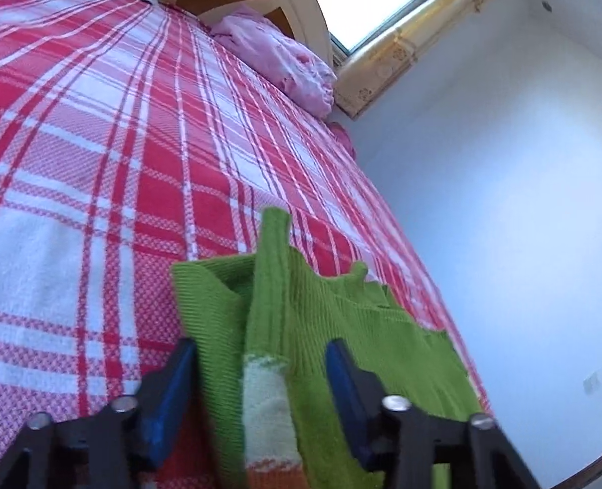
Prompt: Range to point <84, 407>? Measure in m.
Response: Close to 0.064 m.

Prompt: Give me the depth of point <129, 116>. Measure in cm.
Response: It's about 17.9 cm away.

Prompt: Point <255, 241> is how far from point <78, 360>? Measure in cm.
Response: roughly 13.9 cm

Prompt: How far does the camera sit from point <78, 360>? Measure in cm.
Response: I'd estimate 7.3 cm.

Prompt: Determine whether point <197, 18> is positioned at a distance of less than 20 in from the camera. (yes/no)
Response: No.

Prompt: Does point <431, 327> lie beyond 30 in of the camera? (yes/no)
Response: No.

